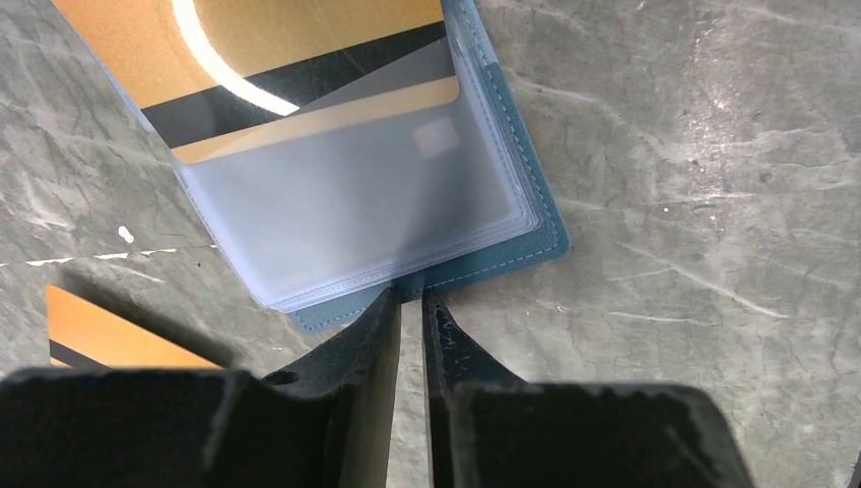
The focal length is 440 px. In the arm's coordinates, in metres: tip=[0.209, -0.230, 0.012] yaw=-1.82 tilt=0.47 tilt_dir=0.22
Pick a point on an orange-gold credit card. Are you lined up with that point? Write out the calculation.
Orange-gold credit card: pixel (219, 63)
Where the gripper would land: (415, 290)
Error right in the picture: about -0.046 m
Error up in the picture: about 0.074 m
Picture right, in the arm's axes = (cos(yaw), sin(yaw)) = (cos(-1.82), sin(-1.82)) = (-0.247, -0.969)
Picture up, in the arm's axes = (-sin(yaw), cos(yaw)) = (0.969, -0.247)
Move = error right * picture right + error up * picture up = -0.046 * (-0.247, -0.969) + 0.074 * (0.969, -0.247) = (0.083, 0.026) m
Target = tip + move = (0.209, -0.230) + (0.083, 0.026) = (0.292, -0.204) m
Distance to move = sqrt(0.083^2 + 0.026^2) = 0.087 m
Lined up (within 0.02 m)? 0.087 >= 0.02, so no
